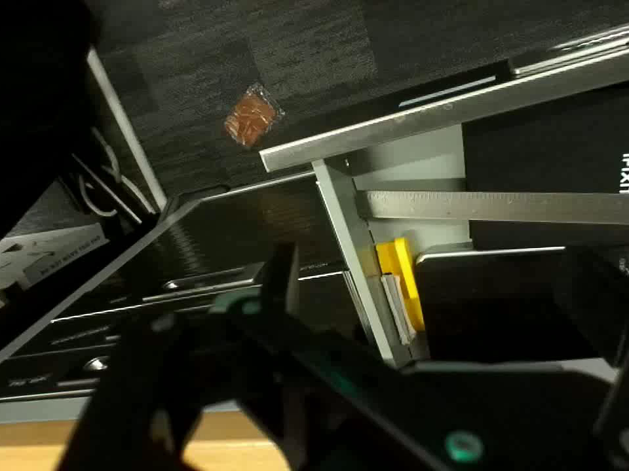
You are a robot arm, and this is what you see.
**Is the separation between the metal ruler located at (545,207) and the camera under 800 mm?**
Yep

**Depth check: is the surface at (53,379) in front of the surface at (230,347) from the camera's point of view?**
Nope

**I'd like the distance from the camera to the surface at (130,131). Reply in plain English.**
From where the picture was taken, the surface at (130,131) is about 1419 mm away.

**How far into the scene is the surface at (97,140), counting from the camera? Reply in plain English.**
In camera coordinates, the surface at (97,140) has a depth of 1462 mm.

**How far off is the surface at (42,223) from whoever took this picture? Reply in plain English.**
Looking through the camera, the surface at (42,223) is about 1660 mm away.

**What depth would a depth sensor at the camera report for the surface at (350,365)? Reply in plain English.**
The distance between the camera and the surface at (350,365) comes out to 86 mm.

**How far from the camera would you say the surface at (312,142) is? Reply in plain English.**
The camera is separated from the surface at (312,142) by 372 mm.

